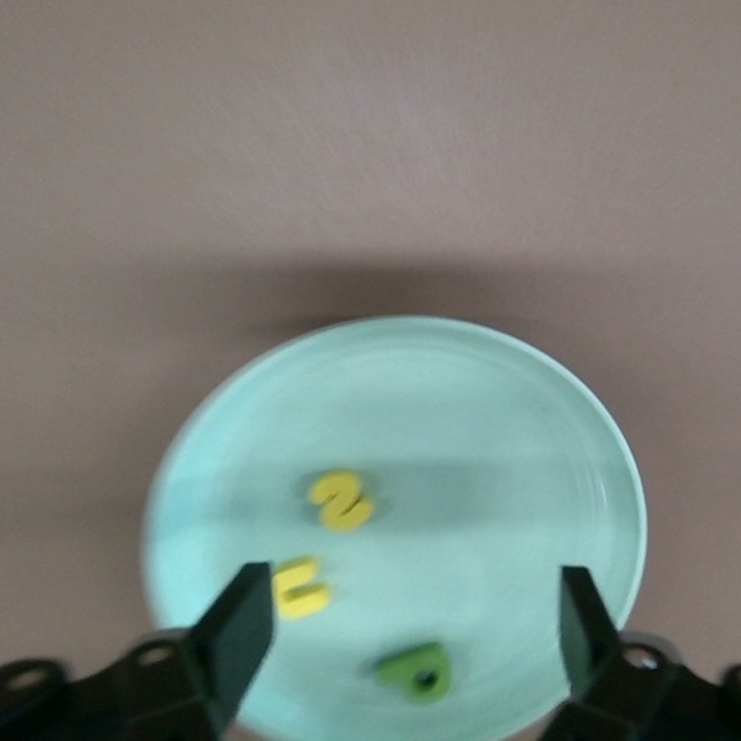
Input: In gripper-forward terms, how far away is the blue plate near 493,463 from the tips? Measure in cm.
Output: 10.3 centimetres
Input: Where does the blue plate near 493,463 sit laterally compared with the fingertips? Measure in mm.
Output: right 26 millimetres
